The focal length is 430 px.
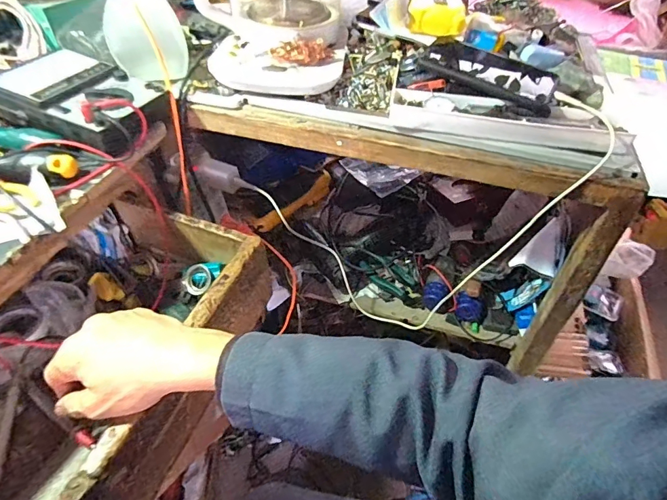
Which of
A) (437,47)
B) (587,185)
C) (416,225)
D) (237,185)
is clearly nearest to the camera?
(587,185)

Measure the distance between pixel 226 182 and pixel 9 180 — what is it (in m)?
0.255

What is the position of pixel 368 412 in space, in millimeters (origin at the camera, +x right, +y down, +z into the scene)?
(29, 124, 348)

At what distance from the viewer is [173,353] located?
375 millimetres

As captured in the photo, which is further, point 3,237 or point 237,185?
point 237,185

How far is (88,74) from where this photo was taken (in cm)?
49.4

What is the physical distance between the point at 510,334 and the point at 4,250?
0.702 metres

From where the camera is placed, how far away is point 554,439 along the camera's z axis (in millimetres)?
258

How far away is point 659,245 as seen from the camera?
1.347 m

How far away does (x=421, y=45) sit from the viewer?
543mm

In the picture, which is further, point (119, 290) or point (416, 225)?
point (416, 225)

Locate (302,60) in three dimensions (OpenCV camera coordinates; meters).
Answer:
(-0.036, -0.237, 0.514)

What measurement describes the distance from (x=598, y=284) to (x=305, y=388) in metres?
0.945

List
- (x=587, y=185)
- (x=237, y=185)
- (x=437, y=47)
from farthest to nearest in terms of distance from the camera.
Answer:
(x=237, y=185), (x=437, y=47), (x=587, y=185)

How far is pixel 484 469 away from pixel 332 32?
522 mm

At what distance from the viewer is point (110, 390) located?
1.219 feet

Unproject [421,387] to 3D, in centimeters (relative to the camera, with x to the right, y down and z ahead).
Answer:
(6.9, 10.4, 34.2)

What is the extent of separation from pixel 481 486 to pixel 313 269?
1.888 ft

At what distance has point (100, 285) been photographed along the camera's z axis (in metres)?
0.556

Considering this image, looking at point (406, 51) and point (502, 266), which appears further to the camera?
point (502, 266)

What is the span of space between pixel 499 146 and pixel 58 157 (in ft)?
1.533

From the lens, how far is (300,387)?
35.7 centimetres

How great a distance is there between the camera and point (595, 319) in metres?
0.983
